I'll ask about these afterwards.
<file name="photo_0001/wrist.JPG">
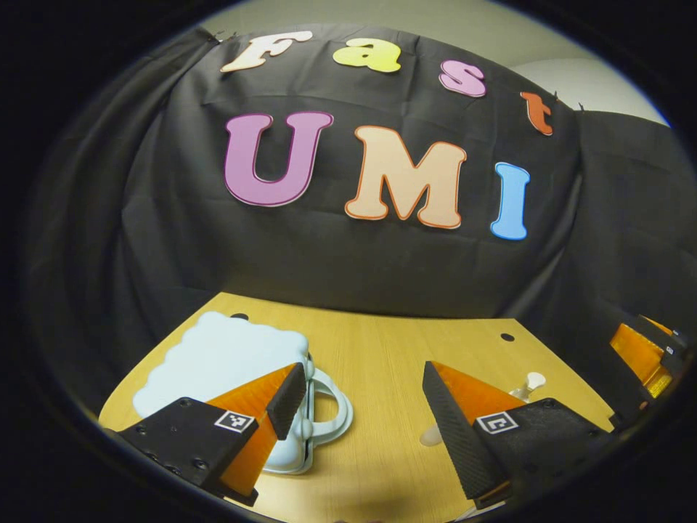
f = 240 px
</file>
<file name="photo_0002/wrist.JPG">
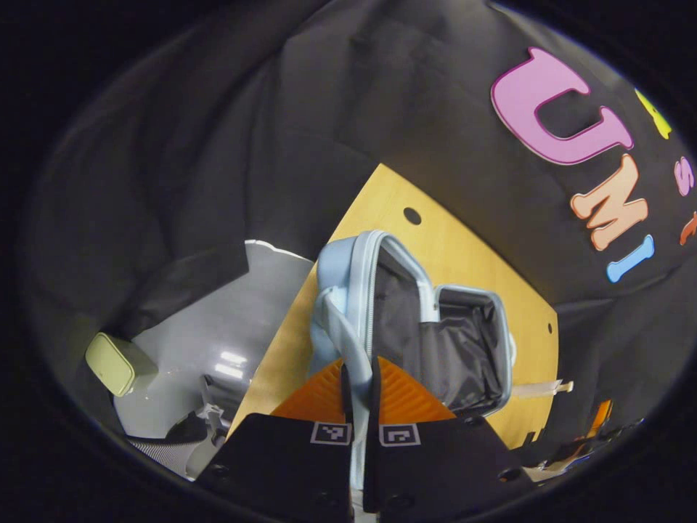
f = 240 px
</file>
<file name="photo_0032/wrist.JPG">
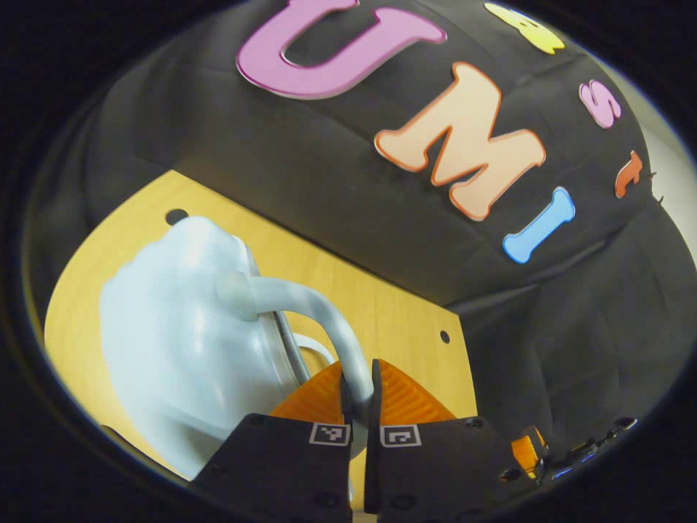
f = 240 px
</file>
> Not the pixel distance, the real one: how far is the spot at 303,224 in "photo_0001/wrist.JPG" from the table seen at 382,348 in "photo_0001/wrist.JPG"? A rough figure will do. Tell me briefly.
My estimate is 0.41 meters.
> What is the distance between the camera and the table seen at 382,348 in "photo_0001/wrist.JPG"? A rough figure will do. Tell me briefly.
Estimated at 0.53 meters.
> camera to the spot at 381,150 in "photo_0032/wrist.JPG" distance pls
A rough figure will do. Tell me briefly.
The spot at 381,150 in "photo_0032/wrist.JPG" sits about 0.38 meters away.
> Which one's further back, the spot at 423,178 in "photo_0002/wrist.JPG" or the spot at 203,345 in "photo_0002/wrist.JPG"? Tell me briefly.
The spot at 203,345 in "photo_0002/wrist.JPG", I'd say.
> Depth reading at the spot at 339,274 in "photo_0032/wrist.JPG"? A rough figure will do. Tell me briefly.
Approximately 0.60 meters.
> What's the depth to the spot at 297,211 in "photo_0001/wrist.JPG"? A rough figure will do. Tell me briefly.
It's roughly 0.59 meters from the lens.
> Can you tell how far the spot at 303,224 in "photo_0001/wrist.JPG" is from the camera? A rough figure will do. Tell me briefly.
It's 0.60 meters away.
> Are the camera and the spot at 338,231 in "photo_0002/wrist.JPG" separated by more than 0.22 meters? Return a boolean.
True
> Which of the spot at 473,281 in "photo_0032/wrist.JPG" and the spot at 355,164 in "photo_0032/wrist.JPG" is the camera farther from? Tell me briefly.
The spot at 473,281 in "photo_0032/wrist.JPG".
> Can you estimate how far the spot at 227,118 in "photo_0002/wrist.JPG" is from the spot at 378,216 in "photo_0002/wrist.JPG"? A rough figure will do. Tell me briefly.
Looks like 0.44 meters.
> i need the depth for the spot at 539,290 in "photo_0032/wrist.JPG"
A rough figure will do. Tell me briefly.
Looks like 0.70 meters.
